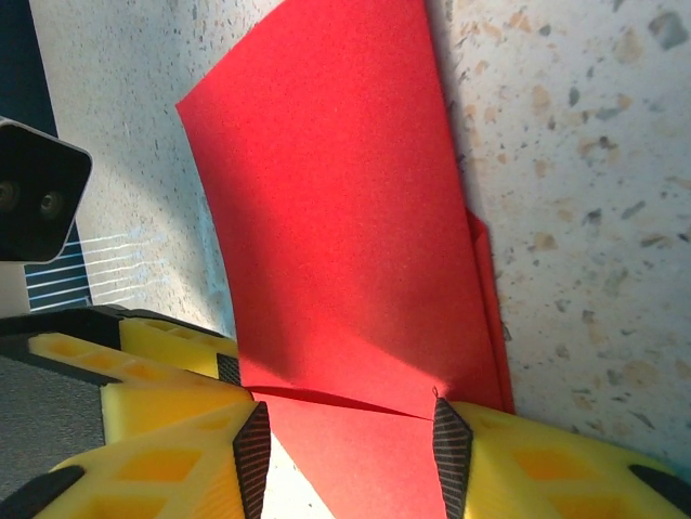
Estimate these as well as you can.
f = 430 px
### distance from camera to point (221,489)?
0.063 metres.

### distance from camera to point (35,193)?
0.139 metres.

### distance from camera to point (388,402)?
0.106 metres.

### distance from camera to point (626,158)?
0.060 metres.

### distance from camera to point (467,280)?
0.083 metres.

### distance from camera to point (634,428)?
0.066 metres.

